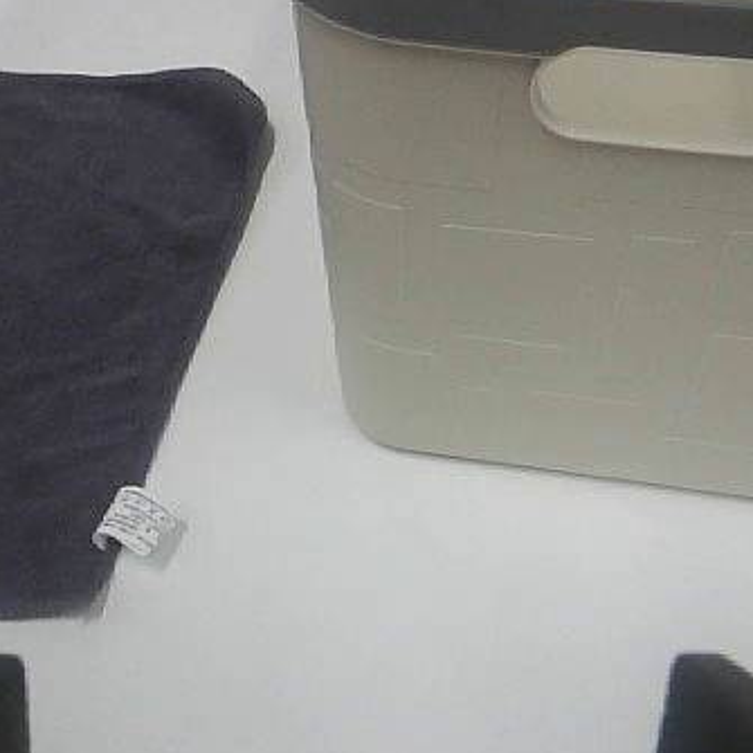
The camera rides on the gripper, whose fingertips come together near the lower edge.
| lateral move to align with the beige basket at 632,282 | 3.6 in to the right |
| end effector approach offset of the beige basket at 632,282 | 9.1 in |
